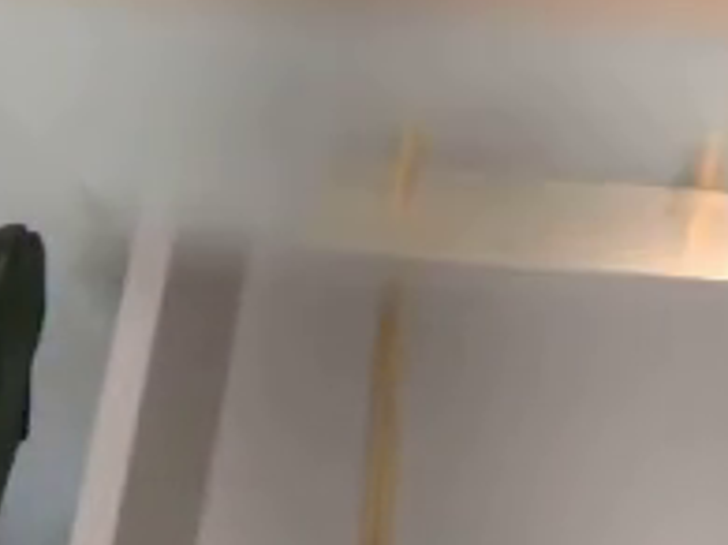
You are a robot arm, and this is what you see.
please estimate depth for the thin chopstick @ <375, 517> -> 62.9 cm
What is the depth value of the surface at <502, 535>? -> 61.8 cm
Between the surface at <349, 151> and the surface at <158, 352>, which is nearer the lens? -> the surface at <349, 151>
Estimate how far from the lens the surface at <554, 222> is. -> 38.0 cm
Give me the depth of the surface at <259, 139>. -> 34.3 cm
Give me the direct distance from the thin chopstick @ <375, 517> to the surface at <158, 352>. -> 16.3 cm
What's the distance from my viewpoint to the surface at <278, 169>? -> 36.2 cm
